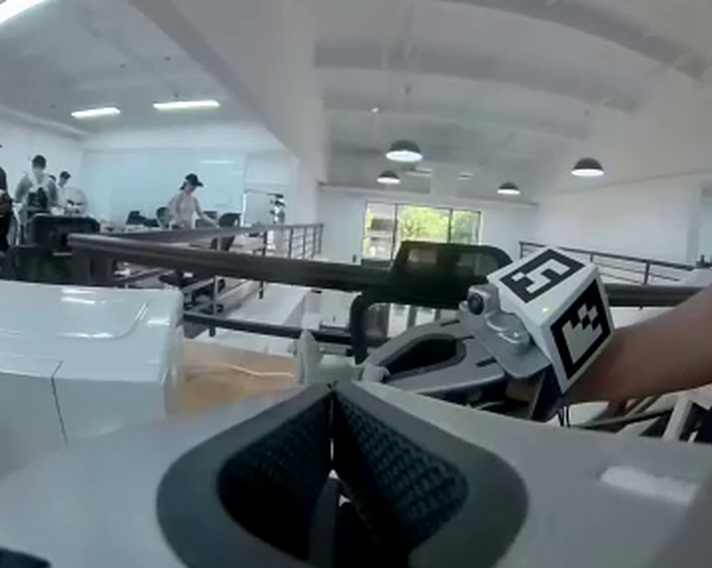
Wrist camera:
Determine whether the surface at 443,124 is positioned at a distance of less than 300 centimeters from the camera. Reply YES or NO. NO
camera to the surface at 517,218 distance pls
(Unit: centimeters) 552.4
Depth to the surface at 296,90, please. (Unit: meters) 3.305
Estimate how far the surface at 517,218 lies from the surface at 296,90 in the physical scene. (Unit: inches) 186.5
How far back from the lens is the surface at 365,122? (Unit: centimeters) 480.3
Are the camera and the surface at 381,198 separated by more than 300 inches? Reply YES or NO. NO
